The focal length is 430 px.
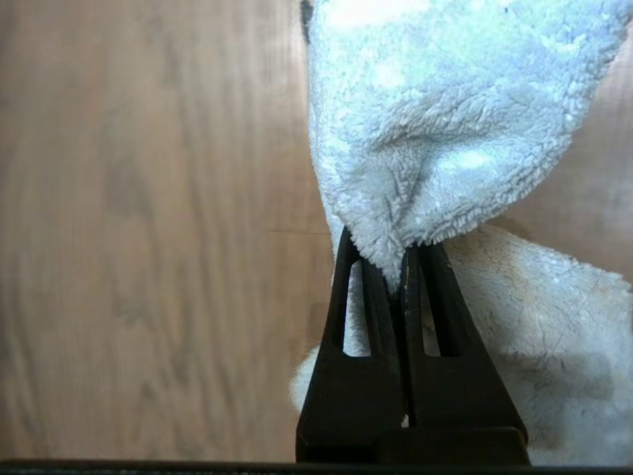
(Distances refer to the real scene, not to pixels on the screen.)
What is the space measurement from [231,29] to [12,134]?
7.31 inches

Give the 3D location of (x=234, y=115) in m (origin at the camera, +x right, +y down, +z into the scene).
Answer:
(-0.043, -0.064, 0.231)

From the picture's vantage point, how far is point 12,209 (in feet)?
1.039

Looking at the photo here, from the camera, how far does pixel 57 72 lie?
0.276 m

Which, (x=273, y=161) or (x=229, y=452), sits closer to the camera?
(x=273, y=161)

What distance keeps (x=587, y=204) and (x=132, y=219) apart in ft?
0.831

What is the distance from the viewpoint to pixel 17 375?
0.360 metres

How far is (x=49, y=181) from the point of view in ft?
0.974

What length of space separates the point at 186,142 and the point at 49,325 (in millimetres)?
198

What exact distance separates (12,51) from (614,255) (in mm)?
365

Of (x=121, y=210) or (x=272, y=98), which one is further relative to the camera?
(x=121, y=210)

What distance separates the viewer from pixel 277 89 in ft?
0.716

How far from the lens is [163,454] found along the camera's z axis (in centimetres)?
31.0

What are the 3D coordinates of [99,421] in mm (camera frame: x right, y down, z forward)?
(-169, 144, 343)

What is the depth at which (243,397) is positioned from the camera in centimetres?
27.4

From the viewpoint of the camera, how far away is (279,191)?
0.758ft

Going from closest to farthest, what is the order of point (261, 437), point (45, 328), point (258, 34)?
point (258, 34)
point (261, 437)
point (45, 328)

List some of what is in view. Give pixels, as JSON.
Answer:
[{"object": "cloth", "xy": [443, 119]}]
